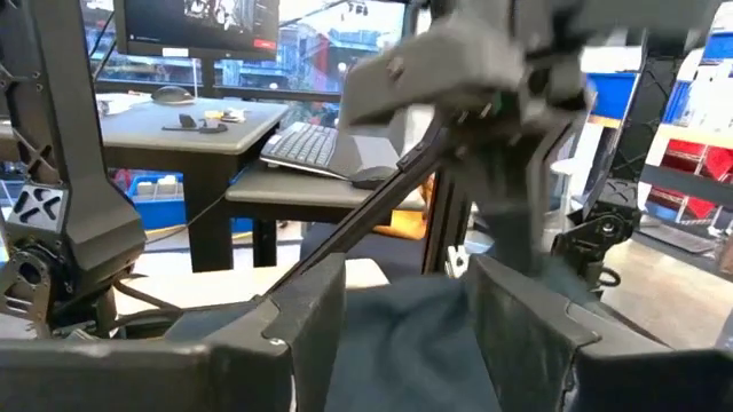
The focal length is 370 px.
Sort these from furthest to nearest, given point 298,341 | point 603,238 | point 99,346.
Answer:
point 603,238 > point 298,341 > point 99,346

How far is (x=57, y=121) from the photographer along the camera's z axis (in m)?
0.247

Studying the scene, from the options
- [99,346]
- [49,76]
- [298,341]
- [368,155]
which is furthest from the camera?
[368,155]

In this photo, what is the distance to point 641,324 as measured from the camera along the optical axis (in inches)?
70.78

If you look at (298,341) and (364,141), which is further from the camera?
(364,141)

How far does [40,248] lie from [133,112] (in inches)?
21.98

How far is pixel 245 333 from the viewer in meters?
0.062

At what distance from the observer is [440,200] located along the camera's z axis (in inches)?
15.05

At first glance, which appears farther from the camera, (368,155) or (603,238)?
(368,155)

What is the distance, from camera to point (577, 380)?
60 millimetres

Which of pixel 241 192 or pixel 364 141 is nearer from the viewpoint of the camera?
pixel 241 192

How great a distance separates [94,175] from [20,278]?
89mm

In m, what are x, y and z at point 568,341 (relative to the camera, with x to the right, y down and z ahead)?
(0.033, 0.022, 0.062)

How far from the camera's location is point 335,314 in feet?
0.290

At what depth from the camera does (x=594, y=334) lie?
6.2 cm

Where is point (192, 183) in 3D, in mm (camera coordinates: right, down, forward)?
(-292, -43, 610)

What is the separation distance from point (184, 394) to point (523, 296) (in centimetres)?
6.6

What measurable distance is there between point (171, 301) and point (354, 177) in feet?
1.268

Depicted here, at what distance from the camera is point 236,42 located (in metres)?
0.838

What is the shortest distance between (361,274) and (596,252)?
318 millimetres

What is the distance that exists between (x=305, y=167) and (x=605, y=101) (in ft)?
5.730

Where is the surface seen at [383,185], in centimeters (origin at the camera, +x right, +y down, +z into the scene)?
(1.3, -2.3, 35.2)

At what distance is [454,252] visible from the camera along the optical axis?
39.9 centimetres
